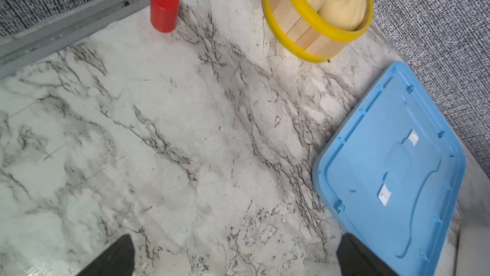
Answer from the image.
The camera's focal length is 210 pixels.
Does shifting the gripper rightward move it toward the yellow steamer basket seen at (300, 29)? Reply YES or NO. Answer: YES
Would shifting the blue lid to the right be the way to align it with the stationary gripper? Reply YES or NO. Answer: NO
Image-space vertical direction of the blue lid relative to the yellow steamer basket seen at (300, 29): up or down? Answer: Down
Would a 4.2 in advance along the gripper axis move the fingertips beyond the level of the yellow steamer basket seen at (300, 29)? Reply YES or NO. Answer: NO
